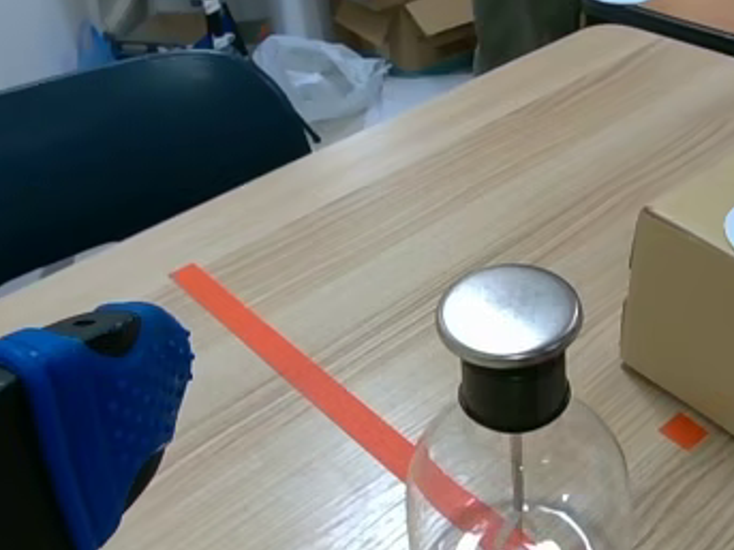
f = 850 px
**Question:** Depth comparison between pixel (375, 227) and the flask located at (512, 469): which is farther?
**Answer:** Pixel (375, 227)

**Question:** Estimate the distance from the camera to pixel (392, 499). [centimeters]
**Answer:** About 40.9 centimetres

**Question:** What depth would a depth sensor at the camera report for pixel (334, 360) in centimeters?
**Answer:** About 49.2 centimetres

**Question:** So how far away from us is pixel (625, 193) in this picture in centimeters?
**Answer:** About 59.7 centimetres

**Question:** What's the distance from my viewpoint to pixel (285, 341) in centimeters?
**Answer:** About 51.1 centimetres

**Question:** Okay, pixel (405, 317) versus pixel (448, 56): which one's closer to the camera?
**Answer:** Pixel (405, 317)

**Question:** Straight-line distance, pixel (448, 56) to the flask located at (512, 469) in centimeters?
**Answer:** About 215.8 centimetres

